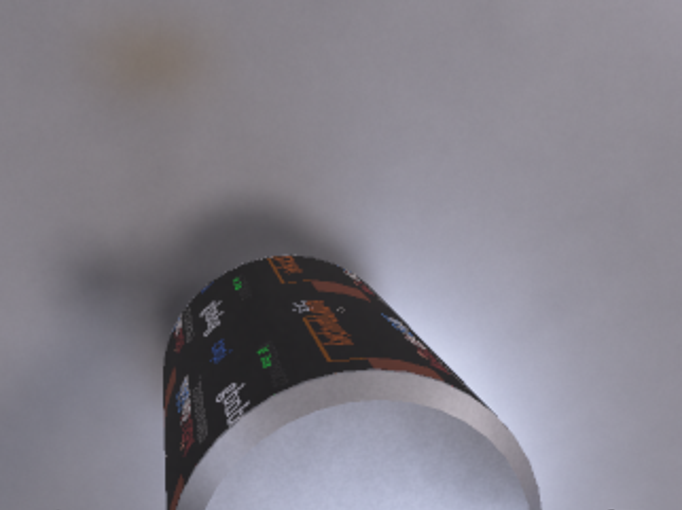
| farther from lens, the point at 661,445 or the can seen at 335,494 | The point at 661,445 |
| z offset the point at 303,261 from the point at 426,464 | 0.089 m |
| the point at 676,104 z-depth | 0.273 m |
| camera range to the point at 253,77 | 0.245 m |
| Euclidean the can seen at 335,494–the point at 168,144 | 0.126 m |
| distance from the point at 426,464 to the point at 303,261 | 0.100 m |
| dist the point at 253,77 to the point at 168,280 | 0.063 m |
